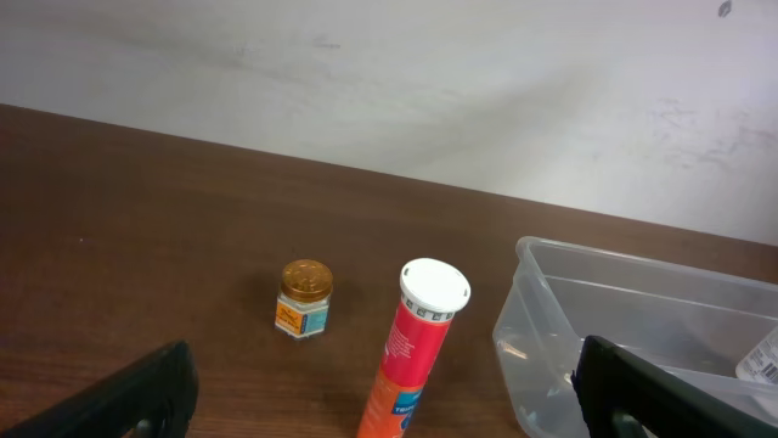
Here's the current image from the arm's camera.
- From the TCP, which is closer: the small gold-lidded jar or the white cap?
- the white cap
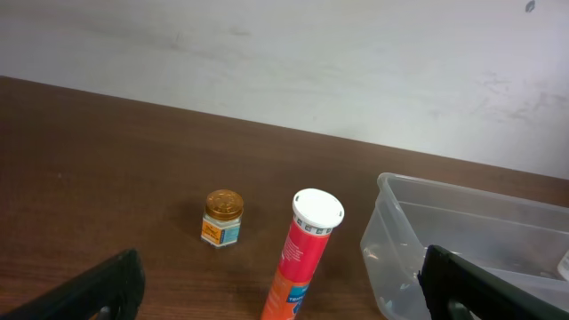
- From the TCP, which is closer: the white cap seen at x=316, y=207 or the small gold-lidded jar?
- the white cap
